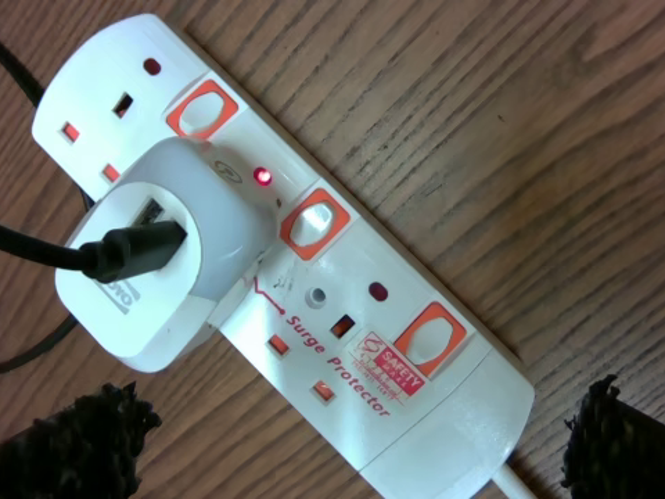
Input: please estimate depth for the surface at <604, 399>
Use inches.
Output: The camera is 3 inches from the surface at <604, 399>.
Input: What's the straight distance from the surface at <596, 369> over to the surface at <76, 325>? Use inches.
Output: 9 inches or so.
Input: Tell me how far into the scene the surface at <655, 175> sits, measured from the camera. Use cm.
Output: Estimated at 14 centimeters.
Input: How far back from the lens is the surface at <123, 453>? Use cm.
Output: 9 centimeters from the camera.
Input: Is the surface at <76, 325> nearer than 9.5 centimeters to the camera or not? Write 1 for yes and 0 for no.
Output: 0
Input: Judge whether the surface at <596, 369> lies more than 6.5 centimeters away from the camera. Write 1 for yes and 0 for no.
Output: 1
